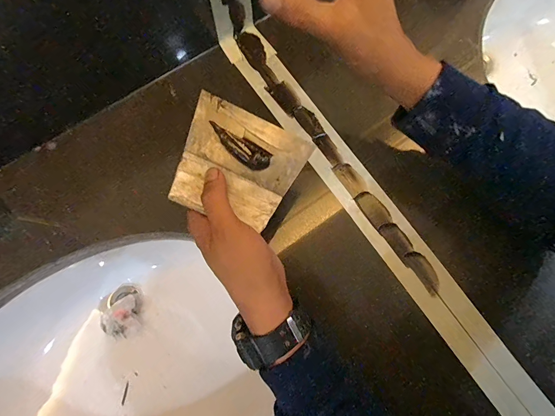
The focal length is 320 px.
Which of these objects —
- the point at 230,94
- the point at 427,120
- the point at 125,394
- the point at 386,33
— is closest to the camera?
the point at 386,33

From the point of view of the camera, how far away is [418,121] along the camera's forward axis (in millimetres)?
307

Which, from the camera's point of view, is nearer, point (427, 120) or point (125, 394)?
point (427, 120)

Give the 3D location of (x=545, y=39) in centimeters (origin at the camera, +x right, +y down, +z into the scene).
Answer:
(51.4, -32.3, 62.1)

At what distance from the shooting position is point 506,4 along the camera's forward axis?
60.7cm

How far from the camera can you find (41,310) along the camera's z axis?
49.1 centimetres

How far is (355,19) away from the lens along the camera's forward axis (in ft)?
0.80

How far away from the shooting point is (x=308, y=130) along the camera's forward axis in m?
0.40

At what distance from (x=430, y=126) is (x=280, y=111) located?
0.576ft

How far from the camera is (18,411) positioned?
457 millimetres

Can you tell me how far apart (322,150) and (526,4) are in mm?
552

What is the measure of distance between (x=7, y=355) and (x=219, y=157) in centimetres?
44.4

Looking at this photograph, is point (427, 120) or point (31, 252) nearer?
point (427, 120)

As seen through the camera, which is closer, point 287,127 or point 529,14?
point 287,127

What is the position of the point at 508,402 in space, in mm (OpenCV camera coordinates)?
(237, 200, 333)

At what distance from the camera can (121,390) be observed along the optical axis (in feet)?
1.61

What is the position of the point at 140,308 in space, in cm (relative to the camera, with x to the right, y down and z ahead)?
(-22.4, 16.4, 53.1)

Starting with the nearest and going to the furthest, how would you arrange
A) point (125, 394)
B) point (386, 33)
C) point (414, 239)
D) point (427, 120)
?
point (386, 33), point (427, 120), point (414, 239), point (125, 394)

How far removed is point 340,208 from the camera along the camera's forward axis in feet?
1.23

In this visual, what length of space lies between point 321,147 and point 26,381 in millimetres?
540

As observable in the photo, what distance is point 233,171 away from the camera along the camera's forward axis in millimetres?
286

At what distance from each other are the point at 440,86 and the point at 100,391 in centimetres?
60.0

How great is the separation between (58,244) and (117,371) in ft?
0.75
